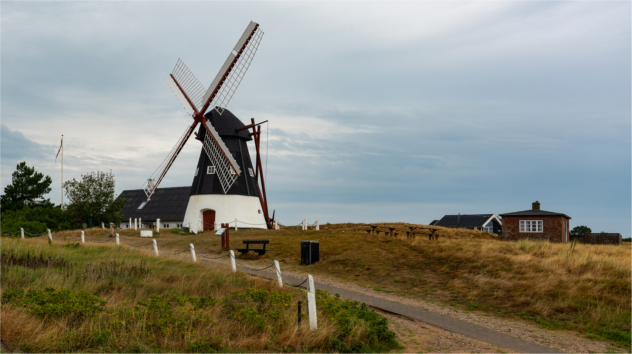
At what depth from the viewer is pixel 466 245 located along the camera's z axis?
21.0 m

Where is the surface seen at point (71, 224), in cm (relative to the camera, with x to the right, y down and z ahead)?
(-2092, 408, 3509)

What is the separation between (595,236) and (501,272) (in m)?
24.8

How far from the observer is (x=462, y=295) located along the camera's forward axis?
13.5m

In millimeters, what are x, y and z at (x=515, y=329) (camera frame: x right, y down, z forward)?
(4965, 3781, 10188)

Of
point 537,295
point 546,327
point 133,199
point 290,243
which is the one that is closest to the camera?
point 546,327

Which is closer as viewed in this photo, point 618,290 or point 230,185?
point 618,290

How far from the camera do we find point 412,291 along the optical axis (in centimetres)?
1417

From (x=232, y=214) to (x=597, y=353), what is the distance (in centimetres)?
2822

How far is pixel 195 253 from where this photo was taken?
20.1m

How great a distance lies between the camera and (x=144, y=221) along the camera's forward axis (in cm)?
4512

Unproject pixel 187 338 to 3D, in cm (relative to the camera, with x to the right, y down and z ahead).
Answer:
(-239, 300, 764)

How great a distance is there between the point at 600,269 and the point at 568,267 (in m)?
0.98

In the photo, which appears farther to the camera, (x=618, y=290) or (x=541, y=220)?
(x=541, y=220)

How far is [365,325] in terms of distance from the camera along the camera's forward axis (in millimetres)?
8688

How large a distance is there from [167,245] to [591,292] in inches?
857

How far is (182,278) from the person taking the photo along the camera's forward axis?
12953mm

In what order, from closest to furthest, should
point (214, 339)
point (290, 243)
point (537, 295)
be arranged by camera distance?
1. point (214, 339)
2. point (537, 295)
3. point (290, 243)

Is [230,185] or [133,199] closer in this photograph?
[230,185]

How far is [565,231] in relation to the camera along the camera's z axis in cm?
3294

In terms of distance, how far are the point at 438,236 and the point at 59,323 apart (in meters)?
25.1

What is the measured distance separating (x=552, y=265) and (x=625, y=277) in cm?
227

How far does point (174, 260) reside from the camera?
56.3 feet
